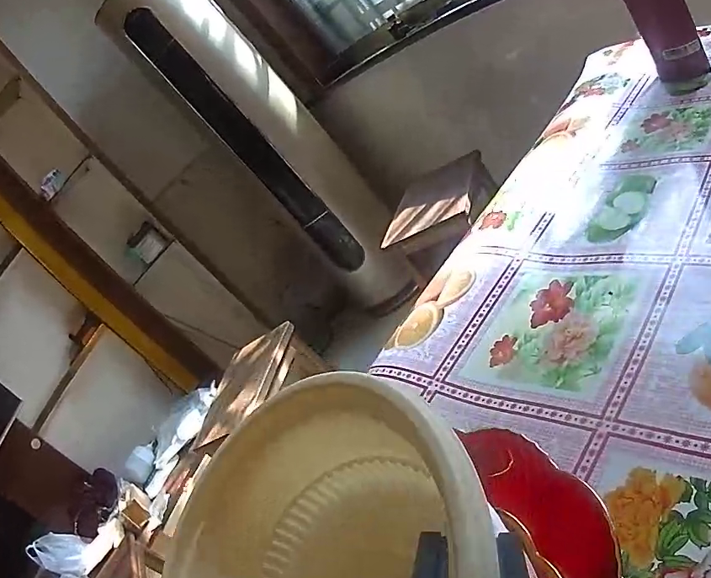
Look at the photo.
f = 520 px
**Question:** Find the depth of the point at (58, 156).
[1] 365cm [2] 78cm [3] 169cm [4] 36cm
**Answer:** 3

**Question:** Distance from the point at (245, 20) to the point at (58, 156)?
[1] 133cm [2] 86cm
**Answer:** 2

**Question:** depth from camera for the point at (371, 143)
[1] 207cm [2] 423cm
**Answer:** 1

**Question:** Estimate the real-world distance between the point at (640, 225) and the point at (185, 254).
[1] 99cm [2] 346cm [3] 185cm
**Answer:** 3

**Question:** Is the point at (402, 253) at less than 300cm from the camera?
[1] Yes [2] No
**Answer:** 1

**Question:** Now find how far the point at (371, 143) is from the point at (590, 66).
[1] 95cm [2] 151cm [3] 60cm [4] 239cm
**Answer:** 2

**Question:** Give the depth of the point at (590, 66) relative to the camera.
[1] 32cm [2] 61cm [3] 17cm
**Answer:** 2

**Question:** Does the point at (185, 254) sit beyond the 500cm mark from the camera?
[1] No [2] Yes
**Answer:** 1

